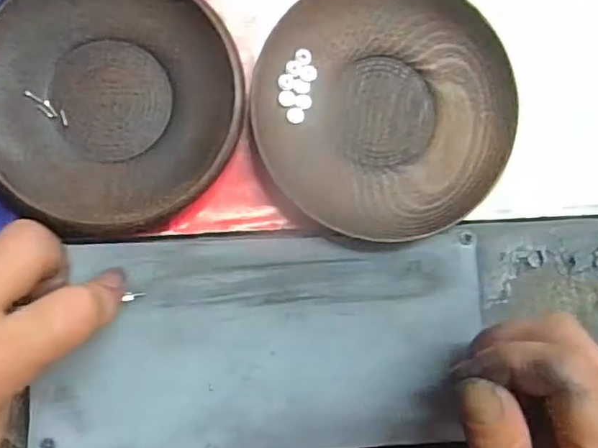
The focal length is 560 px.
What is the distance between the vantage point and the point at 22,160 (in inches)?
9.06

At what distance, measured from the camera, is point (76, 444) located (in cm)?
23.2

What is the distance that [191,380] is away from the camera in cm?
23.9

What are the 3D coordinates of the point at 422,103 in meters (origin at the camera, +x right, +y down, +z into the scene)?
(0.056, -0.056, 0.263)

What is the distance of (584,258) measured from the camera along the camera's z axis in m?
0.28

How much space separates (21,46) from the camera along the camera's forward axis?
0.23m

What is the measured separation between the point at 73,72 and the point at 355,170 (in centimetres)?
13.3

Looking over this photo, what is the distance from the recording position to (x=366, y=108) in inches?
10.28

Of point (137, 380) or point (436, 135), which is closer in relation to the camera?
point (137, 380)

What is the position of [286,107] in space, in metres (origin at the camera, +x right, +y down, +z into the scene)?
(-0.006, -0.052, 0.249)

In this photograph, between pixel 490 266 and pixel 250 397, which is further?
pixel 490 266

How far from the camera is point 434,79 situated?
0.864ft

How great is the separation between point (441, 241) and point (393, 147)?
0.05 m

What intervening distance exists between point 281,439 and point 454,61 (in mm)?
185

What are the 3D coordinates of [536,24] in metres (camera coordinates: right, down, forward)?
(0.112, -0.095, 0.276)

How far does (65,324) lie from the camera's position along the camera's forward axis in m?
0.19

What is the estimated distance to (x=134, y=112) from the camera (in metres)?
0.24

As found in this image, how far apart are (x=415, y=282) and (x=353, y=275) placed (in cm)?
2.8

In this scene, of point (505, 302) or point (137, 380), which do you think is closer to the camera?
point (137, 380)

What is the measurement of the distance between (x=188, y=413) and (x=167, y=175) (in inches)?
4.02

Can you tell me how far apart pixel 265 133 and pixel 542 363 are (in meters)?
0.14
